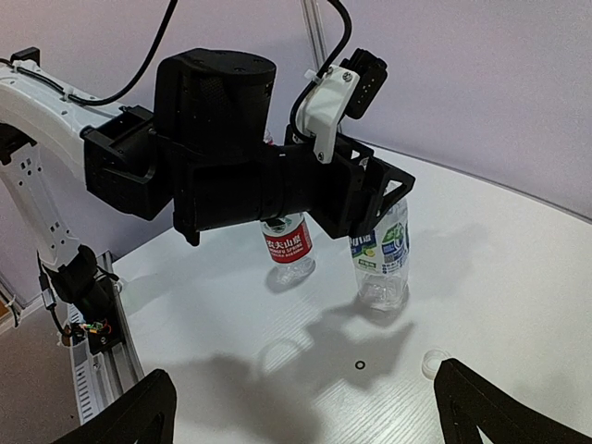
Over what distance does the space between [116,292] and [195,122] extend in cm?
51.5

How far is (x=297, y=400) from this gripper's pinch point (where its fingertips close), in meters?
0.283

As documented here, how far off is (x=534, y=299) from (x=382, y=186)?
28.7 cm

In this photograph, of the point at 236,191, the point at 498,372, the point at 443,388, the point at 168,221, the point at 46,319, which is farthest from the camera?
the point at 168,221

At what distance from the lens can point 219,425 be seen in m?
0.320

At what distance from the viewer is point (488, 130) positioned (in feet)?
1.786

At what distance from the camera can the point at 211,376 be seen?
381 mm

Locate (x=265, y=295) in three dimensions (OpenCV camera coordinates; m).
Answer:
(-0.037, 0.113, 0.485)

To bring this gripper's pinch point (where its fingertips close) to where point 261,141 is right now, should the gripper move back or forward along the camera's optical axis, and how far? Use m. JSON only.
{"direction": "forward", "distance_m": 0.111}

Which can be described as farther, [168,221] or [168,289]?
[168,221]

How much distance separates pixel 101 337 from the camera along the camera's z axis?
1.490 ft

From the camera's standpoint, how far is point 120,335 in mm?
462

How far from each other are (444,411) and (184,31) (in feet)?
2.640

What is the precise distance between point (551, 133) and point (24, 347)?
113.3 cm

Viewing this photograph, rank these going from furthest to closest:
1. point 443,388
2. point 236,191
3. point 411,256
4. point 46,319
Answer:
point 46,319, point 411,256, point 236,191, point 443,388

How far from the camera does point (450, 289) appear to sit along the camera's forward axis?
0.395 m

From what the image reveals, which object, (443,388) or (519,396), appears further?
(519,396)

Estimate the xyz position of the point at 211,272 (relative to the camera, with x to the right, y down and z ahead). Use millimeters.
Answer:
(-140, 91, 562)

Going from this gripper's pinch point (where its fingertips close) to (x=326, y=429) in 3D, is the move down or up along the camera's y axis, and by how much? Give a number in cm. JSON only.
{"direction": "down", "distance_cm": 17.2}

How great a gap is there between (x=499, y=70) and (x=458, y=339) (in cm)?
47.9

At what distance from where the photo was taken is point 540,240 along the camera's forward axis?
402mm

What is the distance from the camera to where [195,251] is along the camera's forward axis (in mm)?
629

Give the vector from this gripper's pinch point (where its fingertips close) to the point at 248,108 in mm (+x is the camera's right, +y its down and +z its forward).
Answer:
(-26, -119, 87)

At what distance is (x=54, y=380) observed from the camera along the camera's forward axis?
1.318 ft

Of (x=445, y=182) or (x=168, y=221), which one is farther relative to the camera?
(x=168, y=221)

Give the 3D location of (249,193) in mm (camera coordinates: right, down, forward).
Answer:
(-29, -21, 233)

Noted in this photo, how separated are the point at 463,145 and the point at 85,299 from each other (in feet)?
2.647
